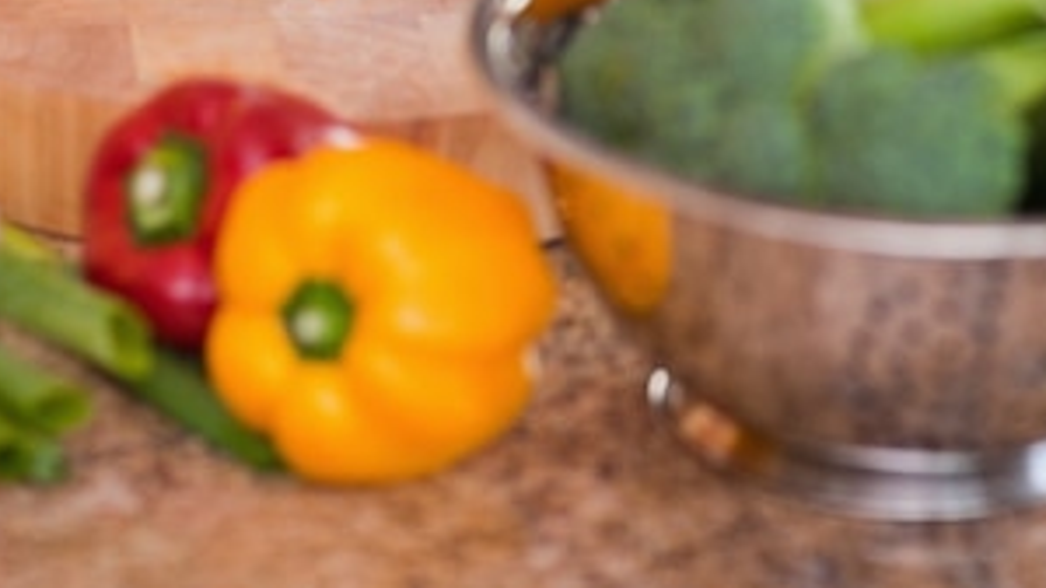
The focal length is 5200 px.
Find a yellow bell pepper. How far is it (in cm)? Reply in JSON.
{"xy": [376, 309], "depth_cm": 128.3}
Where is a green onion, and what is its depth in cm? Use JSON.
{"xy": [12, 292], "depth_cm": 135.1}
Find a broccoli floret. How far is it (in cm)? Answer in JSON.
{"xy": [725, 33], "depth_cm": 123.9}
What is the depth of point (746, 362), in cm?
127.3
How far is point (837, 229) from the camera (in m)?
1.219
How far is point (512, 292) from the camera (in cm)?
129.4
